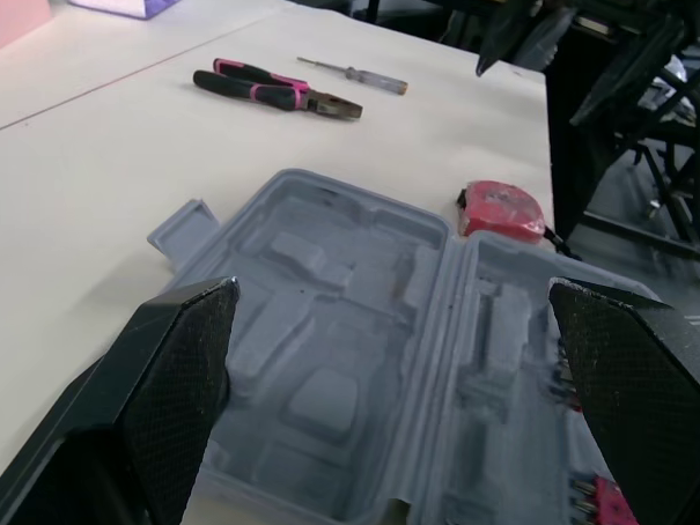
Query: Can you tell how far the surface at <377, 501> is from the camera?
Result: About 159 millimeters from the camera.
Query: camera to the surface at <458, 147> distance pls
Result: 428 millimeters.
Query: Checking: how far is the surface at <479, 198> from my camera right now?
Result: About 335 millimeters from the camera.
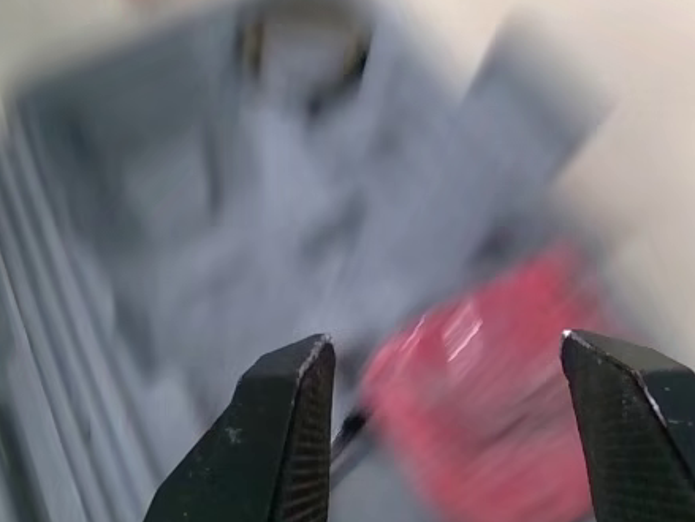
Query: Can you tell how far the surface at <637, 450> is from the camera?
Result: About 68 millimeters from the camera.
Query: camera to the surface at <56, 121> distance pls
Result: 219 millimeters.
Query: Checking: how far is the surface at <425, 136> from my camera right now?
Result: About 199 millimeters from the camera.
